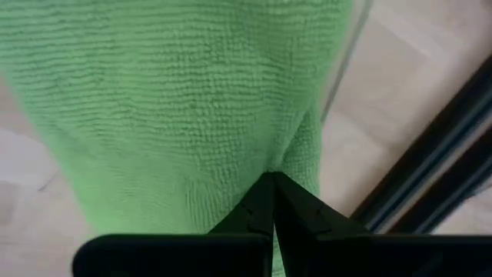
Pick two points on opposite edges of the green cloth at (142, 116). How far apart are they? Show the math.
True size ≈ 18.4 cm
Opposite edges: (29, 116), (319, 116)
Size in the image = 319 − 29 = 290 px
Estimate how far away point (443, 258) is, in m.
0.035
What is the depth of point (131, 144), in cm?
16.1
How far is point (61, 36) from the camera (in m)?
0.133
